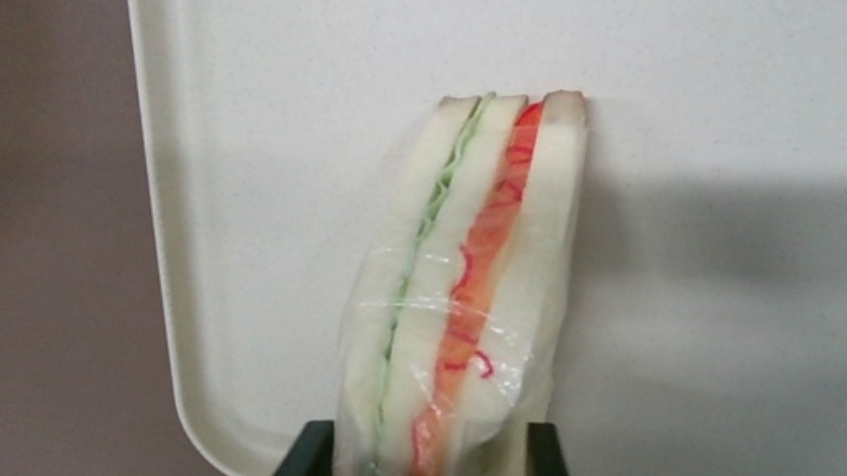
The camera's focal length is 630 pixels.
- What two moves in the plane normal to the approach direction would put the TCP in line with the tray @ <771, 31> (millimetres)? Leave out the unit. Count right and up as positive.
= (94, 110)
- What two moves in the plane normal to the approach direction would put the TCP in line with the sandwich @ <478, 291> (millimetres)? Leave out the unit. Count right and up as positive.
= (12, 43)
- Along the gripper's forward direction, how far do the fingertips have left to the tray @ <771, 31> (millimetres)? Leave out the unit.
= 31
